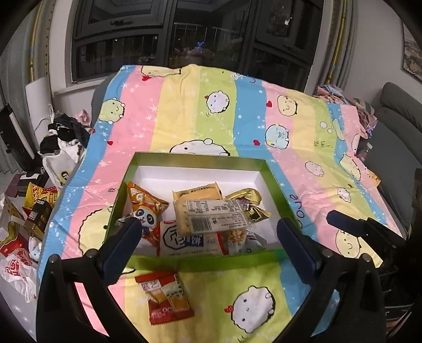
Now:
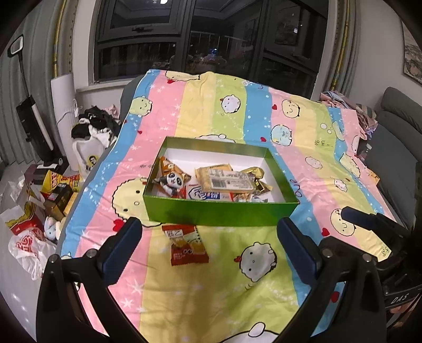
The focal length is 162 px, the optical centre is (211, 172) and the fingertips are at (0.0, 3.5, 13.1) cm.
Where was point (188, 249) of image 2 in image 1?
[168, 307]
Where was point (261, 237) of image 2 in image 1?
[257, 279]
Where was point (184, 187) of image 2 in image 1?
[158, 225]
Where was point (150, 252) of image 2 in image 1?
[126, 305]
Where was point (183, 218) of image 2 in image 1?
[159, 268]
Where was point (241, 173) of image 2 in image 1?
[232, 202]
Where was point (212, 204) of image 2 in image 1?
[193, 258]
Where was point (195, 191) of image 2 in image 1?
[172, 233]
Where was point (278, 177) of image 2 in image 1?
[277, 196]
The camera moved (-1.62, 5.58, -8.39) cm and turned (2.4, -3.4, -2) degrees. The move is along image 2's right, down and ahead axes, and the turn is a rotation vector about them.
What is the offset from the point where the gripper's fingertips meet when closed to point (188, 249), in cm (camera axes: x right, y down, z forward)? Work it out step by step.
Same point in image 1: (168, 307)
Lens distortion: too large to triangulate
Estimated depth ≈ 22.5 cm
Right of the camera ≈ -3.5 cm
Down from the camera ≈ 11.6 cm
Offset = (right, down, depth) - fingertips = (-3.5, 11.6, 22.5) - (0.0, 3.5, 13.1) = (-3.5, 8.1, 9.4) cm
Is that point where the fingertips would close? no
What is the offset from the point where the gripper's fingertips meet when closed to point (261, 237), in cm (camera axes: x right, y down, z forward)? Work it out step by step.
Same point in image 1: (257, 279)
Lens distortion: too large to triangulate
Estimated depth ≈ 27.7 cm
Right of the camera ≈ 9.3 cm
Down from the camera ≈ 12.2 cm
Offset = (right, down, depth) - fingertips = (9.3, 12.2, 27.7) - (0.0, 3.5, 13.1) = (9.3, 8.7, 14.6) cm
Is that point where the fingertips would close? no
